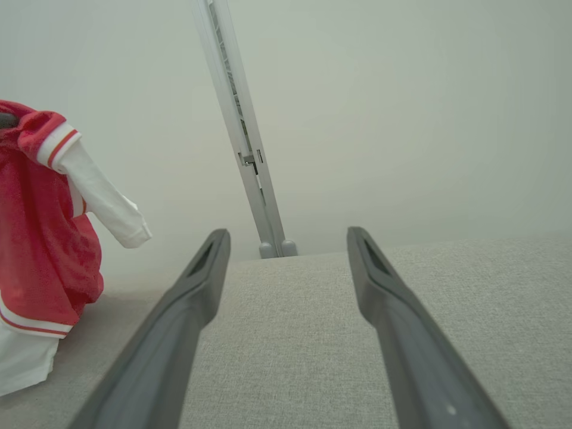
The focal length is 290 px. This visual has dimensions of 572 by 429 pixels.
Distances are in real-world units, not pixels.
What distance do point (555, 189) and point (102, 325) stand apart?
94.2 cm

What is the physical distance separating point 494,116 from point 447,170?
0.142 meters

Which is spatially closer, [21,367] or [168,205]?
[21,367]

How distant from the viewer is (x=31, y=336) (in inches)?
12.24

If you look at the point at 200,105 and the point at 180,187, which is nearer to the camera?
the point at 200,105

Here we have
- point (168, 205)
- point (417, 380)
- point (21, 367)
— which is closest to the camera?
point (417, 380)

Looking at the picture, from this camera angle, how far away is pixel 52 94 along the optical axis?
0.750 m

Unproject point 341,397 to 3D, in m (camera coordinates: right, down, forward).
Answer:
(0.045, 0.149, 0.237)

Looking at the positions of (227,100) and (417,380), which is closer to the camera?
(417,380)

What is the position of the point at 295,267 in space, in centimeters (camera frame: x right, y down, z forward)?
(1.5, 8.1, 44.9)

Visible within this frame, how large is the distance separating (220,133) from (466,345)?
660 mm

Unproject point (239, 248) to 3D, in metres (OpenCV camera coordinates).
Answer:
(-0.138, 0.100, 0.861)

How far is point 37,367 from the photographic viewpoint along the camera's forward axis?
0.316 m

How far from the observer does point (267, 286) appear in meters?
0.403

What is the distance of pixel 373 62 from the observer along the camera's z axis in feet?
2.039

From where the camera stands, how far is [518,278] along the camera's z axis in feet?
1.065

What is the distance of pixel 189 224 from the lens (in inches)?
33.63

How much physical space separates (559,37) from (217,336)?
816 mm

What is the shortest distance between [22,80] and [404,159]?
102.4cm

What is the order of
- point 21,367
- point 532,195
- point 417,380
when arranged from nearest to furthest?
point 417,380 < point 21,367 < point 532,195

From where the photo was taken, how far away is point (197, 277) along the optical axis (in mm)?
83

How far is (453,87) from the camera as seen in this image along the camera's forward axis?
0.618 meters

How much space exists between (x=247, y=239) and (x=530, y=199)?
710mm
